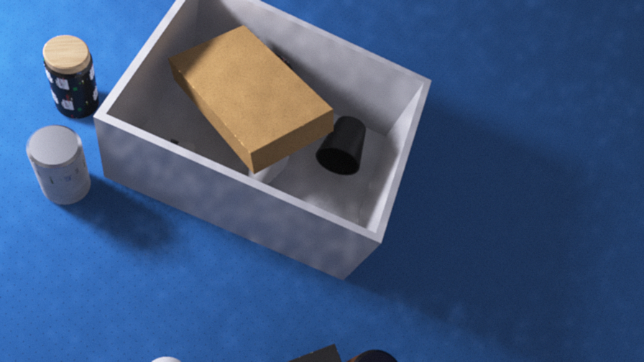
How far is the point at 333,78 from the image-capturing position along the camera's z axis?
3.046ft

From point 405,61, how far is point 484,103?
0.589 ft

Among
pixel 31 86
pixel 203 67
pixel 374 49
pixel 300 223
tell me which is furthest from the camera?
pixel 374 49

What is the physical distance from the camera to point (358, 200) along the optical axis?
935 mm

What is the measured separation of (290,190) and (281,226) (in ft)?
0.46

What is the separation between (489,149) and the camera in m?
1.07

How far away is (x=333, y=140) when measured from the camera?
0.90 meters

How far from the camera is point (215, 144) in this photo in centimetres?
91.2

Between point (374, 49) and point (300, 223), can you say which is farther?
point (374, 49)

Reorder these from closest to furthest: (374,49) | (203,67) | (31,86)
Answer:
(203,67) < (31,86) < (374,49)

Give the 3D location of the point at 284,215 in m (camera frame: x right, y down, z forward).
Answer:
(-0.051, 0.047, 0.748)

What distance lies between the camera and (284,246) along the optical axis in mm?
832

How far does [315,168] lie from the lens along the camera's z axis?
94.2 centimetres

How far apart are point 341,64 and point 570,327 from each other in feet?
1.93

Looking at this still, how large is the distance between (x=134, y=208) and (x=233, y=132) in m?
0.22

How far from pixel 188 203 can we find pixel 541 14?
0.95m

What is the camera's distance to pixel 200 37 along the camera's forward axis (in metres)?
0.95

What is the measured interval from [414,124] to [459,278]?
28.2 centimetres

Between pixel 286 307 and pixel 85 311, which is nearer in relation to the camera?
pixel 85 311

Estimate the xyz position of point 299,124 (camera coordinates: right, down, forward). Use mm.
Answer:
(-30, -75, 736)

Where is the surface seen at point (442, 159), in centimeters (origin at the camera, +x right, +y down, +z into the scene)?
(22.3, -4.1, 102.6)

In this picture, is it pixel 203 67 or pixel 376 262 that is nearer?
pixel 203 67

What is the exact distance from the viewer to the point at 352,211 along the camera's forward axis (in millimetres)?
923
